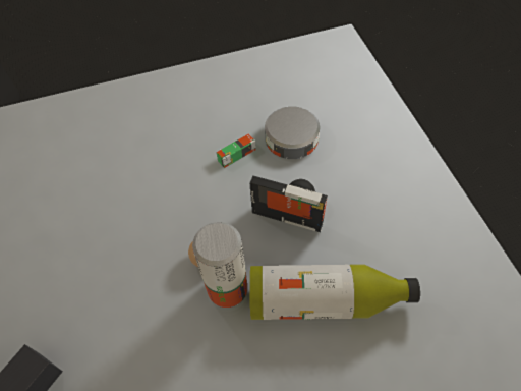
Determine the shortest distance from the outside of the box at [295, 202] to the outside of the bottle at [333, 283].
6.6 cm

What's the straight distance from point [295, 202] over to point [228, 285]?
14.5 cm

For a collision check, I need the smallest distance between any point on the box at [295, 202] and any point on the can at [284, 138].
9.2 cm

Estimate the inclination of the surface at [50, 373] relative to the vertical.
0°

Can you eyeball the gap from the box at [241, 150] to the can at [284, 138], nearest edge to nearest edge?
1.8 cm

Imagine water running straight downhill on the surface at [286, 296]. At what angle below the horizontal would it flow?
31°

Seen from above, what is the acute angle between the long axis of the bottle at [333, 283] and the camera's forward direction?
87°

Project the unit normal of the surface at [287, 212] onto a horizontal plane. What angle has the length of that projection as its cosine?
0°

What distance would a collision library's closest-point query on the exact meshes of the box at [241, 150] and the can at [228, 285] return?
16.9 cm

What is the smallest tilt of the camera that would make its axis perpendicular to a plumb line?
57°

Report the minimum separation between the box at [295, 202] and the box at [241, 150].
8.3 cm

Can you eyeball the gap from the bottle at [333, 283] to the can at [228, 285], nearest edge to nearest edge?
0.5 cm

